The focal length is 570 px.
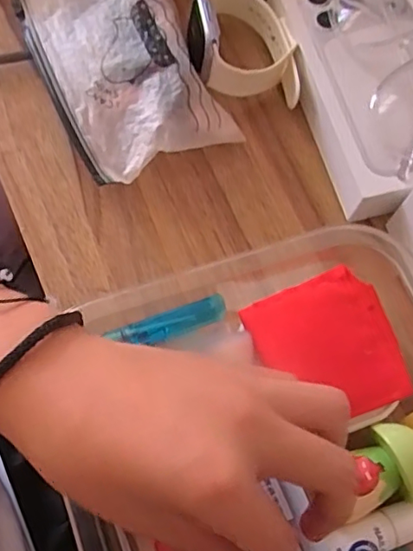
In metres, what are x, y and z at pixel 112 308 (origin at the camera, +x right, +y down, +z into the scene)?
(-0.047, 0.017, 0.280)

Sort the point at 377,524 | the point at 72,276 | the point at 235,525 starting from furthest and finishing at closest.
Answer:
1. the point at 72,276
2. the point at 377,524
3. the point at 235,525

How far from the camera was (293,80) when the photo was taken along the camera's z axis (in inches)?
15.05

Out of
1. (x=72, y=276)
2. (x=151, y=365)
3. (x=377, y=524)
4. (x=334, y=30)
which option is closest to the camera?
(x=151, y=365)

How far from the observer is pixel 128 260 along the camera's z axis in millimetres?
343

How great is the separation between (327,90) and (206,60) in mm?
78

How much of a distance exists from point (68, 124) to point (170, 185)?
0.250 ft

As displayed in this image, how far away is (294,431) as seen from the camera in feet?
0.686

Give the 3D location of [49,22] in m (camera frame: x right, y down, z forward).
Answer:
(-0.106, -0.166, 0.393)

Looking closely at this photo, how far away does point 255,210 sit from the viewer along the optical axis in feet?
1.179

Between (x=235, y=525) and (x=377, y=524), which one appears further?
(x=377, y=524)

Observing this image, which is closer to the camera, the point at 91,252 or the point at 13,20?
the point at 91,252

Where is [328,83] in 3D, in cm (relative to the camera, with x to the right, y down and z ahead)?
(7.5, -11.7, 37.8)

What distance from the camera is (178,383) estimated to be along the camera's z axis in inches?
8.40

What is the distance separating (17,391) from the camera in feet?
0.665

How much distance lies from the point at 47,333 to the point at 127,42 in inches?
9.12

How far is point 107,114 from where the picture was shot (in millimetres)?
365

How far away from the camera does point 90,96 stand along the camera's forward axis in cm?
36.7

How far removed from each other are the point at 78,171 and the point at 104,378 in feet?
0.606

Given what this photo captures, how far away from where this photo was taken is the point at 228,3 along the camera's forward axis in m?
0.404

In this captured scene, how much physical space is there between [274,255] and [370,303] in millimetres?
56

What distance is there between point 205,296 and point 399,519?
0.481 feet

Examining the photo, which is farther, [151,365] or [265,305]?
[265,305]
